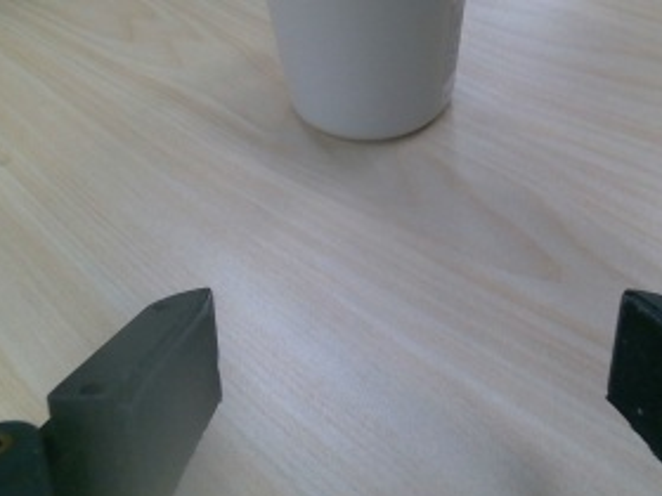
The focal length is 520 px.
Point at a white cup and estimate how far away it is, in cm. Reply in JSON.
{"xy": [367, 50], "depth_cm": 17.0}
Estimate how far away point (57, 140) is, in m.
0.220
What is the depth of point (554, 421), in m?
0.140
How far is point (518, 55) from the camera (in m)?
0.237
